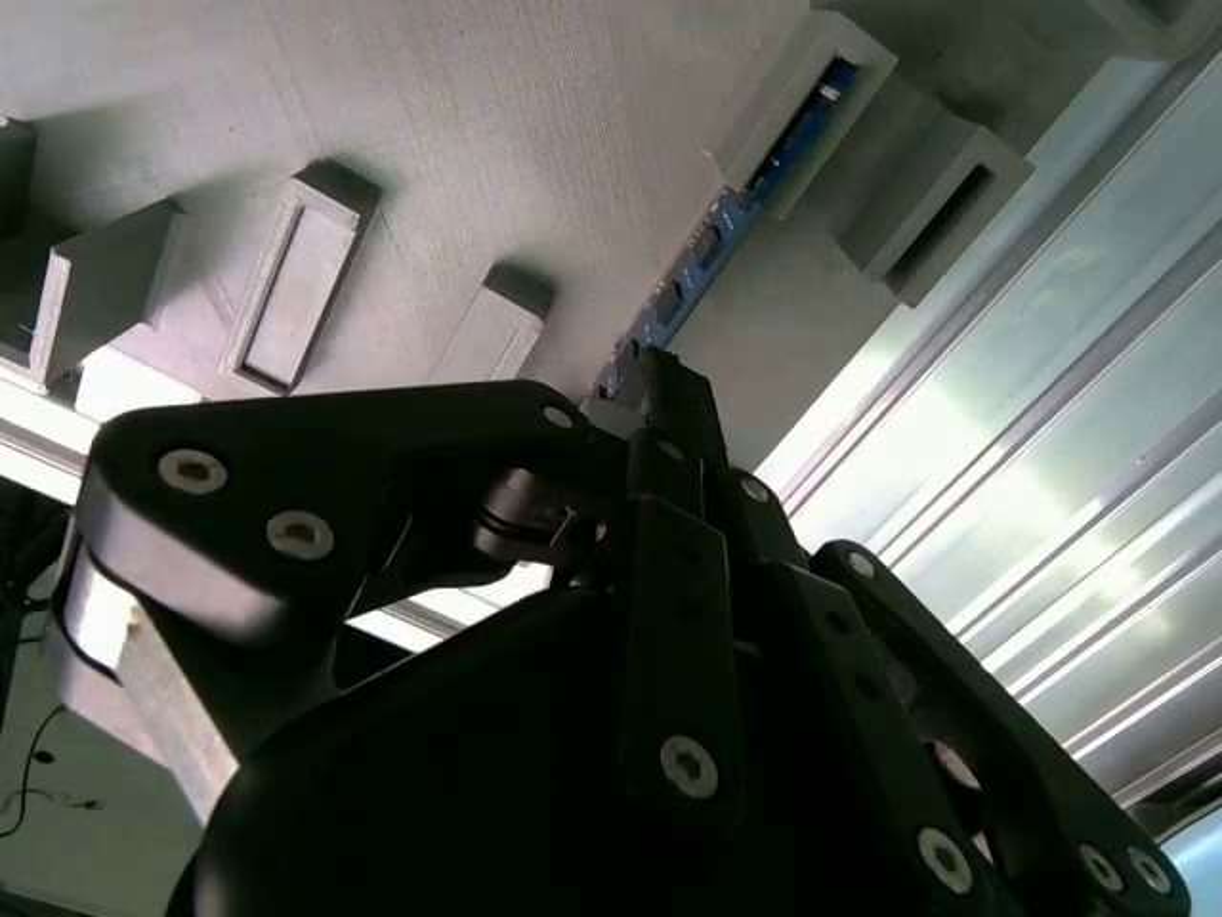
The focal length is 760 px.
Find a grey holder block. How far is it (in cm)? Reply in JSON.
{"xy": [329, 205], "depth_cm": 16.6}
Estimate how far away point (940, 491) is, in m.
0.222
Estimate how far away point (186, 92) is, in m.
0.165
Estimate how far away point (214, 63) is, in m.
0.162
